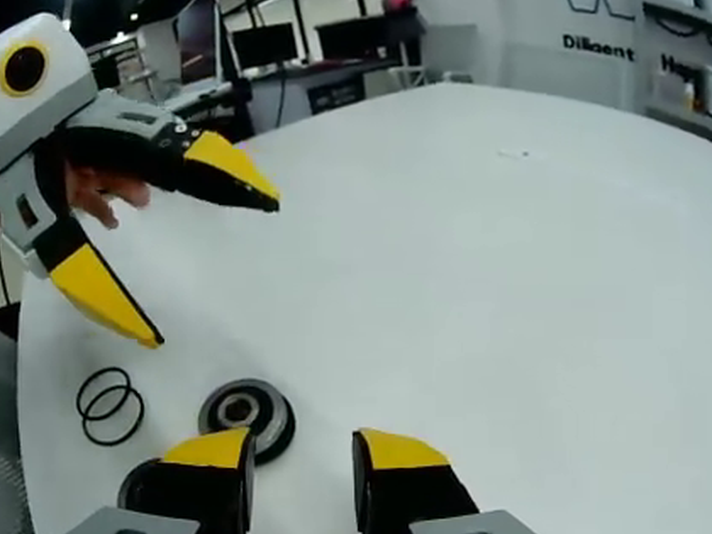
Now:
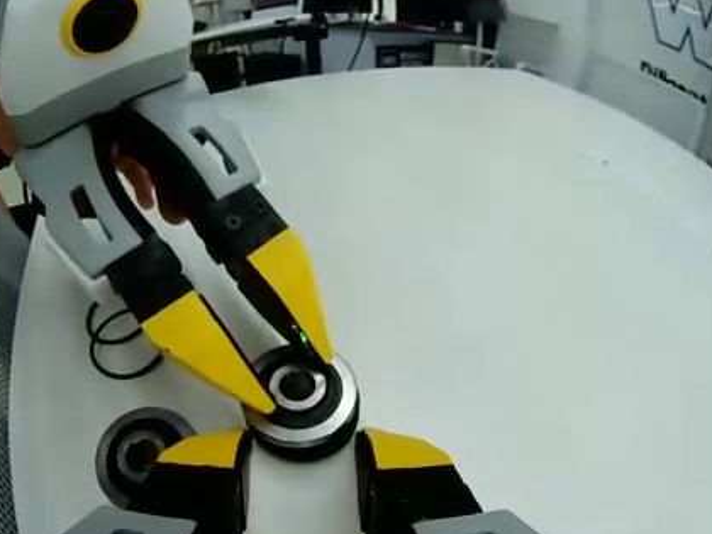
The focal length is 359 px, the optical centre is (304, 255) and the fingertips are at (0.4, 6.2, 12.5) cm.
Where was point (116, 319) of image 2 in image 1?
[102, 397]
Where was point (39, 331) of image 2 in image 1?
[39, 416]
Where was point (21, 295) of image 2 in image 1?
[18, 387]
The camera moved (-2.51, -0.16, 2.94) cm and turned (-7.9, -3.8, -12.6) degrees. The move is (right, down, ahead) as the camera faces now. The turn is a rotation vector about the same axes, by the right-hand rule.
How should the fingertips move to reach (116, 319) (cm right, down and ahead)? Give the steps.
In image 1: (102, 397)
Lens distortion: too large to triangulate
Depth by eye ≈ 17.0 cm
Right of the camera ≈ -10.0 cm
Down from the camera ≈ 3.4 cm
From the fingertips = (right, down, depth) - fingertips = (-10.0, 3.4, 17.0) - (0.4, 6.2, 12.5) = (-10.4, -2.8, 4.5) cm
Between the fingers? no
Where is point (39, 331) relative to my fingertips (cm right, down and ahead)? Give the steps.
In image 1: (39, 416)
Lens distortion: too large to triangulate
Depth by eye ≈ 16.2 cm
Right of the camera ≈ -15.2 cm
Down from the camera ≈ 4.4 cm
From the fingertips = (right, down, depth) - fingertips = (-15.2, 4.4, 16.2) - (0.4, 6.2, 12.5) = (-15.6, -1.8, 3.7) cm
Between the fingers? no
